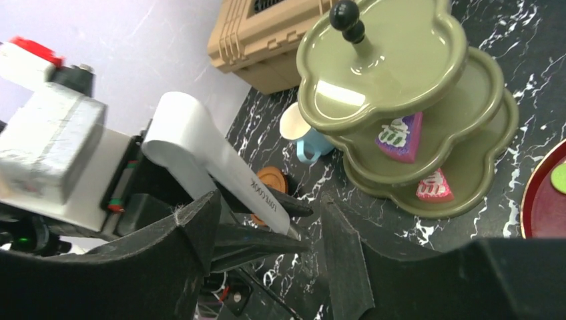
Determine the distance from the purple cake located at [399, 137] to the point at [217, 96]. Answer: Around 0.640 meters
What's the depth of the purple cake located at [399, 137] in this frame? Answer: Around 0.357 meters
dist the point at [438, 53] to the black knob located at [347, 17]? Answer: Around 0.096 meters
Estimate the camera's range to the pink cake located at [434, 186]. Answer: Around 0.430 meters
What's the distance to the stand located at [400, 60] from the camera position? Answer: Around 0.303 meters
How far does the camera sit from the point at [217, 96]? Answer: Around 0.872 meters
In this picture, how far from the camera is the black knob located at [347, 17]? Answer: Around 0.273 meters
